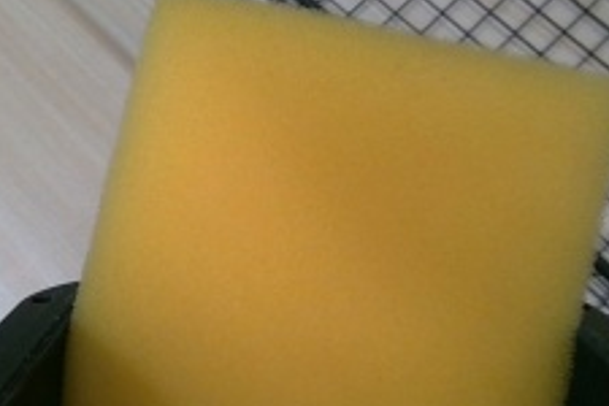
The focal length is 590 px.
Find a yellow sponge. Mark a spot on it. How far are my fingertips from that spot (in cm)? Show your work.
Where the fingertips would meet: pixel (286, 307), depth ≈ 11.2 cm
Yellow sponge: pixel (326, 315), depth ≈ 7.6 cm
Forward = object depth - fingertip depth = 7.6 - 11.2 = -3.6 cm
Right of the fingertips ≈ 0.2 cm
Down from the fingertips ≈ -0.1 cm
Straight-line distance = sqrt(forward^2 + right^2 + down^2) = sqrt((-3.6)^2 + 0.2^2 + (-0.1)^2) = 3.6 cm
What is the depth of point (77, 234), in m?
0.23
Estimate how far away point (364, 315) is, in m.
0.08
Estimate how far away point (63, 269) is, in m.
0.23
